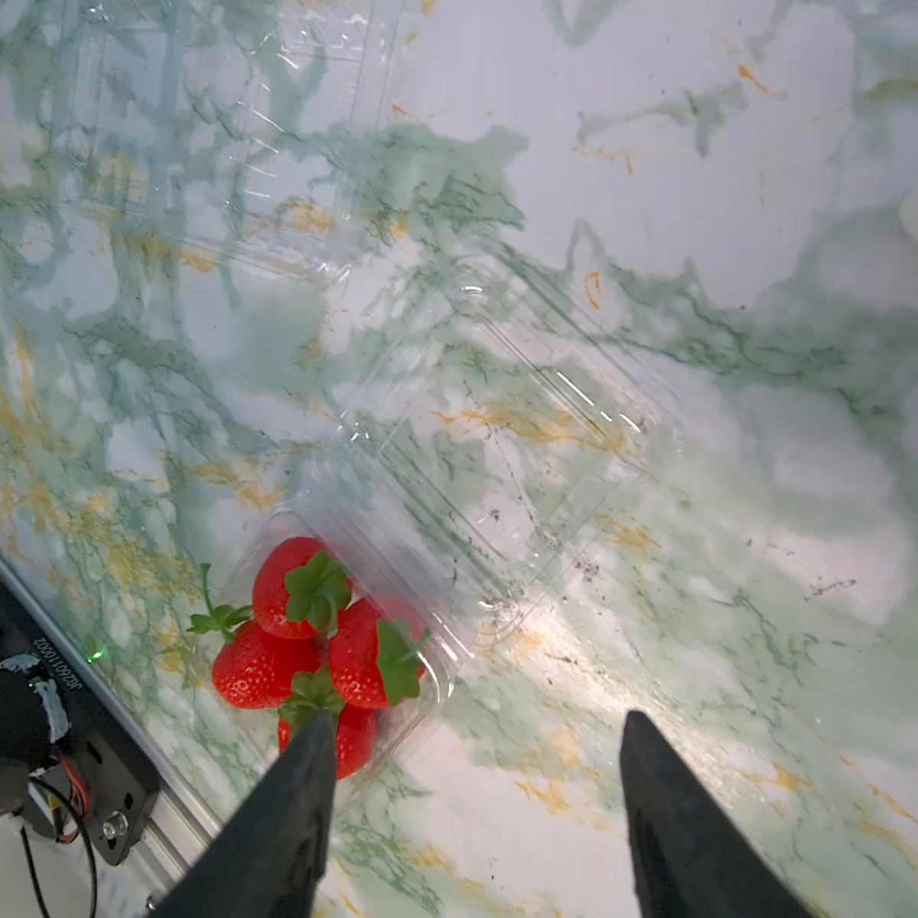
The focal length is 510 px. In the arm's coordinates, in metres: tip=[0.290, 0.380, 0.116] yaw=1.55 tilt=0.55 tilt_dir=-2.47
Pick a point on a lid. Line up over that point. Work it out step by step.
Lid: pixel (498, 434)
Going straight down, the gripper lands at: (566, 583)
Offset right in the picture: about -0.026 m
Offset up in the picture: about 0.051 m
Picture right, in the arm's axes = (cos(yaw), sin(yaw)) = (cos(1.55), sin(1.55)) = (0.021, 1.000)
Picture up, in the arm's axes = (-sin(yaw), cos(yaw)) = (-1.000, 0.021)
Move = offset right * picture right + offset up * picture up = -0.026 * (0.021, 1.000) + 0.051 * (-1.000, 0.021) = (-0.052, -0.025) m
Goal = tip + move = (0.290, 0.380) + (-0.052, -0.025) = (0.238, 0.355) m
Distance to move = sqrt((-0.052)^2 + (-0.025)^2) = 0.058 m
Lined up to begin with (within 0.02 m)? 0.058 >= 0.02, so no
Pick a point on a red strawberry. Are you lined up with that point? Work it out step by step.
Red strawberry: pixel (360, 728)
Going straight down, the gripper lands at: (566, 583)
Offset right in the picture: about -0.082 m
Offset up in the picture: about -0.063 m
Picture right, in the arm's axes = (cos(yaw), sin(yaw)) = (cos(1.55), sin(1.55)) = (0.021, 1.000)
Picture up, in the arm's axes = (-sin(yaw), cos(yaw)) = (-1.000, 0.021)
Move = offset right * picture right + offset up * picture up = -0.082 * (0.021, 1.000) + (-0.063) * (-1.000, 0.021) = (0.061, -0.083) m
Goal = tip + move = (0.290, 0.380) + (0.061, -0.083) = (0.351, 0.297) m
Distance to move = sqrt(0.061^2 + (-0.083)^2) = 0.103 m
Lined up (within 0.02 m)? 0.103 >= 0.02, so no
